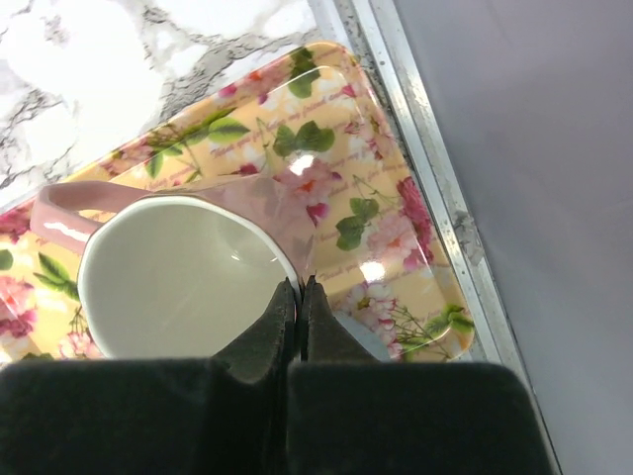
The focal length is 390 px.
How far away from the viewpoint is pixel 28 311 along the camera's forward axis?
0.270 metres

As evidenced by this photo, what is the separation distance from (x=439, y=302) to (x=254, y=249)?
13.1cm

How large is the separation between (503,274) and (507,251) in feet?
0.095

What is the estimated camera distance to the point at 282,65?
213mm

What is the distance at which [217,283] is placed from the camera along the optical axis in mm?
194

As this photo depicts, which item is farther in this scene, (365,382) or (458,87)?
(458,87)

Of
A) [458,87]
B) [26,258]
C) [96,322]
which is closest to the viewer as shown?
[96,322]

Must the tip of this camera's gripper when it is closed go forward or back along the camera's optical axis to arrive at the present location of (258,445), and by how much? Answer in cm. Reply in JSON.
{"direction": "back", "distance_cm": 9.0}

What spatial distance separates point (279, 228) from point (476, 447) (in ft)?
0.433

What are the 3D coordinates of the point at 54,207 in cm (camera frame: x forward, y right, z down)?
(14.5, -10.0, -1.2)

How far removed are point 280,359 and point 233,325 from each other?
0.356 feet

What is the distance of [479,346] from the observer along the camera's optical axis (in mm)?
293

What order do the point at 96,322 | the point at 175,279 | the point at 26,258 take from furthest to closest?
the point at 26,258
the point at 175,279
the point at 96,322

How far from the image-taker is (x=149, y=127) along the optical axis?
0.783 feet

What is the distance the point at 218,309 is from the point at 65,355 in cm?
17.2

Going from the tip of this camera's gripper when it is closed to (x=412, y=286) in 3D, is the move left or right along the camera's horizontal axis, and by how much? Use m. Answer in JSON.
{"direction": "right", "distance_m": 0.068}

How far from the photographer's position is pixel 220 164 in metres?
0.239

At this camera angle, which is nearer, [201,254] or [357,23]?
[201,254]

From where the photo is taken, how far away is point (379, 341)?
267 mm

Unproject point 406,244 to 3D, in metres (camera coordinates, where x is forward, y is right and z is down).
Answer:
(0.249, 0.056, 0.003)

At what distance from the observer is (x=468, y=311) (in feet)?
0.805

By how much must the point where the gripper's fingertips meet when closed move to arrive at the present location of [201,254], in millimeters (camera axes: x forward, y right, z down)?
(42, -52, -12)

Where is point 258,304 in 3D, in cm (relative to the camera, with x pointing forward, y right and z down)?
(19.2, -3.0, 3.2)

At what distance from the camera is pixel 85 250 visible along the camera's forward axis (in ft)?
0.439

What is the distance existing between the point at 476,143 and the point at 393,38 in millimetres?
84

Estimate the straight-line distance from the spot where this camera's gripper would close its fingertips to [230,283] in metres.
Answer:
0.063

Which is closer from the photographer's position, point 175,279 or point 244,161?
point 175,279
